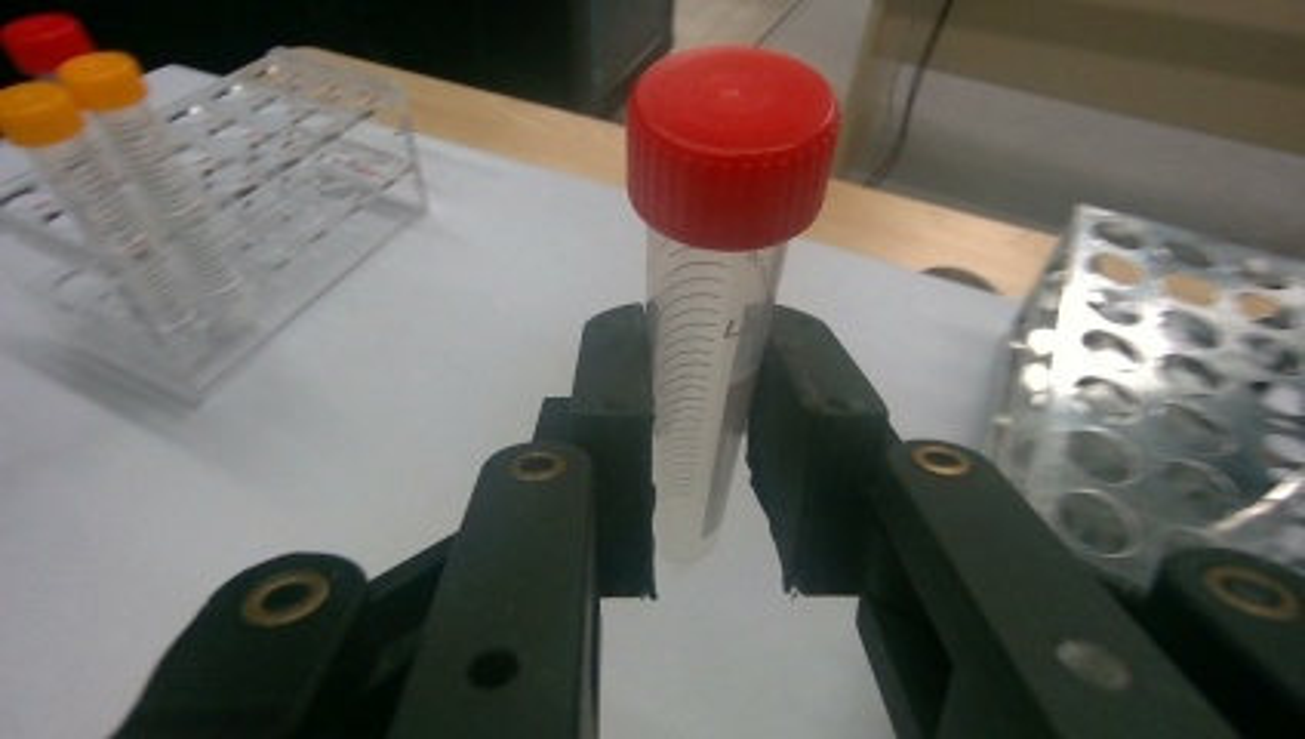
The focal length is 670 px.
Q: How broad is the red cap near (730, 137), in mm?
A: 19 millimetres or so.
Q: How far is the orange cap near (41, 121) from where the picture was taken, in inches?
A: I'd estimate 7.7 inches.
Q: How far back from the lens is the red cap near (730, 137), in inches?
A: Looks like 2.4 inches.
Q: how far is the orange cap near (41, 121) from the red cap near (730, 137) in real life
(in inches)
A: Approximately 9.4 inches.
